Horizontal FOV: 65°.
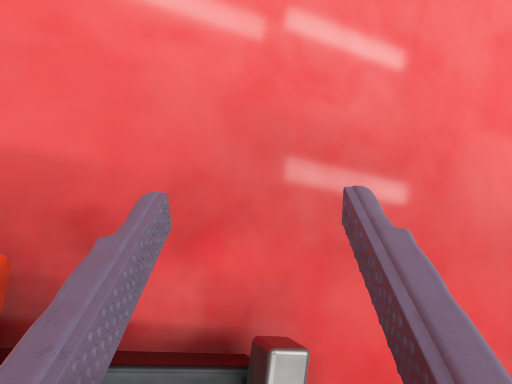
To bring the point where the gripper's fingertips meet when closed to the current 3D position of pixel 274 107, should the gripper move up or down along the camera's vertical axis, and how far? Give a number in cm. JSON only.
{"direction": "up", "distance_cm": 5.3}

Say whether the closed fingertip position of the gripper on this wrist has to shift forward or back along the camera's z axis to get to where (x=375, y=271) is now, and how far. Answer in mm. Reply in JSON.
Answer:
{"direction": "back", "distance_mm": 52}

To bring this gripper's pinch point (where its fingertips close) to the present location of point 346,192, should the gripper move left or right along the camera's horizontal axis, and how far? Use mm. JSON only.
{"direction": "right", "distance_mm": 36}

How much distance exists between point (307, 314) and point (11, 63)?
189 mm

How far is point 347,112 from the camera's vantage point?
24.0cm

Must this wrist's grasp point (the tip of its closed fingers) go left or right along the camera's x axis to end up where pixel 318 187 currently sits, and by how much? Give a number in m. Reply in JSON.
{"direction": "right", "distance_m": 0.036}

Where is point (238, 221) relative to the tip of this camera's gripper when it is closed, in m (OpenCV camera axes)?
(-0.009, 0.009, 0.041)

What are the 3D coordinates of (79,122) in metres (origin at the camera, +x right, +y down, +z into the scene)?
(-0.081, -0.032, 0.183)

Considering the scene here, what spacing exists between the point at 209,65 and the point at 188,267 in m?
0.10

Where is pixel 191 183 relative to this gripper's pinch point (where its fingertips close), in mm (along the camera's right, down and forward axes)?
(-32, -11, 33)

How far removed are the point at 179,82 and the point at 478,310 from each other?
0.24 meters

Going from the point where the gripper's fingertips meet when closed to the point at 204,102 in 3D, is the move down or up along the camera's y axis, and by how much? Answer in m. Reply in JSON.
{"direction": "up", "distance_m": 0.053}

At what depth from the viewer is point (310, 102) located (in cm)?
23.1

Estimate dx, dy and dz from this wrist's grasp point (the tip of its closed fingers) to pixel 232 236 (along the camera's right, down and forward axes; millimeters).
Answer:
(-12, 17, 39)

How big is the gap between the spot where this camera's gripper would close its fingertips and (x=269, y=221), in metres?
0.05

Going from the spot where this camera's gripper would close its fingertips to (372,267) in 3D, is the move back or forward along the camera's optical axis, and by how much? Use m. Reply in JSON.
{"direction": "back", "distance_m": 0.048}

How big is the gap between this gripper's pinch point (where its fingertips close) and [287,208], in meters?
0.06

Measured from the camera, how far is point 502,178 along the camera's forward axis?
11.37 inches

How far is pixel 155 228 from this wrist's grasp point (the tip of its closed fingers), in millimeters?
43

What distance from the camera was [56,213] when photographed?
177mm
